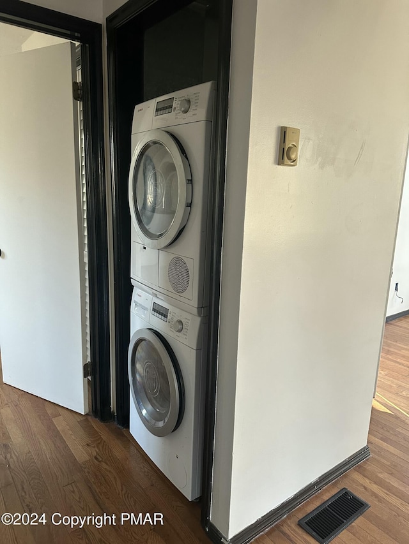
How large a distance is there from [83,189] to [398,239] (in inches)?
124

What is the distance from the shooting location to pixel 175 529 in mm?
1592

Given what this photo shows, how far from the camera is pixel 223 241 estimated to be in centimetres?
133

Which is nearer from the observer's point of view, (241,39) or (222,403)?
(241,39)

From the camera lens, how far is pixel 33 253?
2312 mm

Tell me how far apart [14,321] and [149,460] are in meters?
1.25

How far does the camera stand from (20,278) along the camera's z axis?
7.91 ft

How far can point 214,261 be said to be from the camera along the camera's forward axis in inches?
53.8

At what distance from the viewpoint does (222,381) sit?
1.42m

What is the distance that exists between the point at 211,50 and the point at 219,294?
47.1 inches

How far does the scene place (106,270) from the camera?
2.12m

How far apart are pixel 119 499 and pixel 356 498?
41.4 inches

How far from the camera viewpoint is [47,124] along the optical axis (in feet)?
6.89

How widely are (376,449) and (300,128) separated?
1.75 m

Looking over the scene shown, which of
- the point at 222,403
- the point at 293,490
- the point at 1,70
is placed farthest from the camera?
the point at 1,70

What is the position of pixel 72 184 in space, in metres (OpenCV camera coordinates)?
(-0.70, -0.46, 2.10)

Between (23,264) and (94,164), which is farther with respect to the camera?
(23,264)

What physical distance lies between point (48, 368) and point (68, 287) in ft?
1.85

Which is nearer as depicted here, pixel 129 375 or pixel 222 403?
pixel 222 403

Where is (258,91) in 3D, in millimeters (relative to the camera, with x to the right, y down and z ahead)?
(161, -539, 1184)

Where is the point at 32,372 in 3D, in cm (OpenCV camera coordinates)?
(-107, 63, 248)

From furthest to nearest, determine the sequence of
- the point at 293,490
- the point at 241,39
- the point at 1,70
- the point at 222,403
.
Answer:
the point at 1,70 > the point at 293,490 > the point at 222,403 > the point at 241,39

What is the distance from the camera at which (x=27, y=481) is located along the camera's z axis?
71.1 inches
